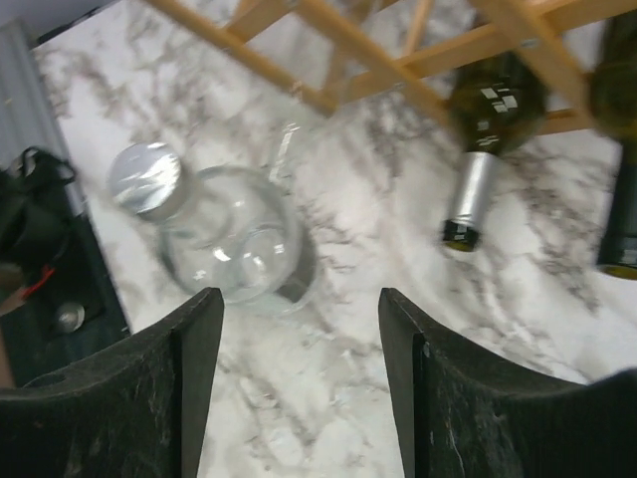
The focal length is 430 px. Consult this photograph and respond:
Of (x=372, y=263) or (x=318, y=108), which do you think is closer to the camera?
(x=372, y=263)

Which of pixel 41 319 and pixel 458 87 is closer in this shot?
pixel 458 87

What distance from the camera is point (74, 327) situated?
418 mm

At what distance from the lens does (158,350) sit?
3.56 inches

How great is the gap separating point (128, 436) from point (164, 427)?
0.02 meters

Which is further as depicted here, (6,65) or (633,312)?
(6,65)

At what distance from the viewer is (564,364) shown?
35.2cm

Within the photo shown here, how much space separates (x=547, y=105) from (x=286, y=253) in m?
0.21

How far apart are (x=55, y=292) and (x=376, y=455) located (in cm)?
34.6

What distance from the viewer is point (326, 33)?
30.5 cm

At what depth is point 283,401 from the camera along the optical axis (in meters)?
0.38

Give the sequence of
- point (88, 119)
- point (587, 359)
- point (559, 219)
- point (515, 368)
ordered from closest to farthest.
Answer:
1. point (515, 368)
2. point (587, 359)
3. point (559, 219)
4. point (88, 119)

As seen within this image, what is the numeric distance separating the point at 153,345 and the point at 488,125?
29.0 cm

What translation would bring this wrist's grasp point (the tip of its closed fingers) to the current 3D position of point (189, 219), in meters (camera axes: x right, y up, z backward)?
(-0.055, 0.029, -0.054)

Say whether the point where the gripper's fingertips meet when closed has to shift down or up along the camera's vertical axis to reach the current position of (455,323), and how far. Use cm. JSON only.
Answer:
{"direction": "down", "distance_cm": 5.3}

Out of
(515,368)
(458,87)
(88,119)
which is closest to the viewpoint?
(515,368)

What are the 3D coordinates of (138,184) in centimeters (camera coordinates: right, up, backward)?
(-7.6, 2.3, -18.2)

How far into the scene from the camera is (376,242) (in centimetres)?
39.9

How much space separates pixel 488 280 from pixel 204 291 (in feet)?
0.99

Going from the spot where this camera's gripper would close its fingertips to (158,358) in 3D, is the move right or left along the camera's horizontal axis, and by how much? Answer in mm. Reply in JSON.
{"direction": "left", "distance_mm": 27}

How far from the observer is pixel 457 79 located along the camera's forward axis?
0.33 m

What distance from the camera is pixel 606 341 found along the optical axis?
0.35m

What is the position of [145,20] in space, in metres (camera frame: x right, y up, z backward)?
(-0.200, 0.253, -0.498)

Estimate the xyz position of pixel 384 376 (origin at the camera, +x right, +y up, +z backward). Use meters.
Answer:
(0.057, -0.119, -0.371)

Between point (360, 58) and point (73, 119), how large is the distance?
345 millimetres

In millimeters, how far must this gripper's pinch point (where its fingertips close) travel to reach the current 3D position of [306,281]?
193

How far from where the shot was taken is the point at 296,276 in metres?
0.30
